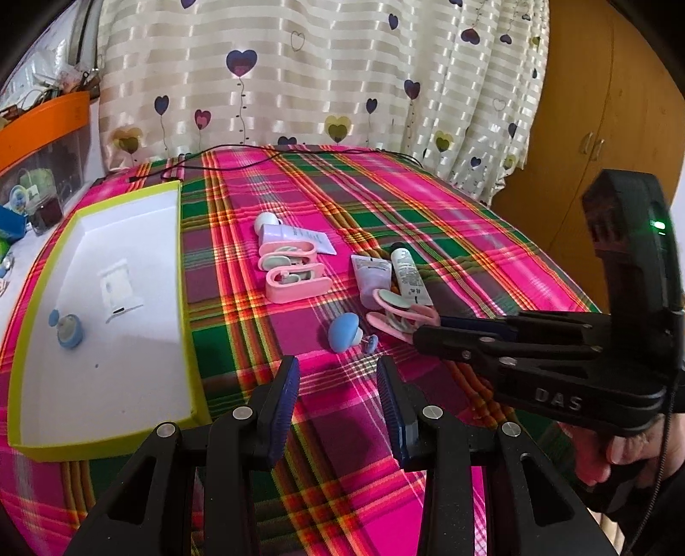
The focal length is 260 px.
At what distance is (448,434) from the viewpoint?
0.066 metres

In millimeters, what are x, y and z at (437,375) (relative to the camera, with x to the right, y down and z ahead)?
(65, 55, 164)

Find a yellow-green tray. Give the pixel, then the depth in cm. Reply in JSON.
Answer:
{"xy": [179, 300], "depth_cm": 13.2}

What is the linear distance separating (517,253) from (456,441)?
14.41 inches

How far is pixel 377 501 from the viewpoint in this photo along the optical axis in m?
0.102

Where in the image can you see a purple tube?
(373, 282)

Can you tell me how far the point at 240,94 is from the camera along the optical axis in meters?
0.410

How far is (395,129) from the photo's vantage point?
672 millimetres

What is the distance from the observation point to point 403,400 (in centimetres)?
8.6

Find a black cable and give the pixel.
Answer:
[266, 152]

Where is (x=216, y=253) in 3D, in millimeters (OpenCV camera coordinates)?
(-112, -36, 217)

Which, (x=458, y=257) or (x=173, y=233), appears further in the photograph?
(x=458, y=257)

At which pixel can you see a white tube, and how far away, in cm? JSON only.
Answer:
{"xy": [409, 276], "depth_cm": 21.8}

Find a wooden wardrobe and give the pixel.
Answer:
(600, 107)

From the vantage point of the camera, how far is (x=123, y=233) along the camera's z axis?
0.704 ft

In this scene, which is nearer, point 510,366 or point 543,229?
point 510,366

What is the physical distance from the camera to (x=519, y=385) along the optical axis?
0.082m

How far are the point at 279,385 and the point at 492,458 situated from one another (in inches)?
3.15

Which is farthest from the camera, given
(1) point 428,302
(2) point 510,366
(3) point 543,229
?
(3) point 543,229

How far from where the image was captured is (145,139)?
0.362m

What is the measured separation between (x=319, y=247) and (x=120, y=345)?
0.186 metres

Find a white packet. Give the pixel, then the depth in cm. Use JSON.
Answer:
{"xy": [118, 291], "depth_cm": 15.2}

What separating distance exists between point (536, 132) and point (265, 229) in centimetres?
114.5
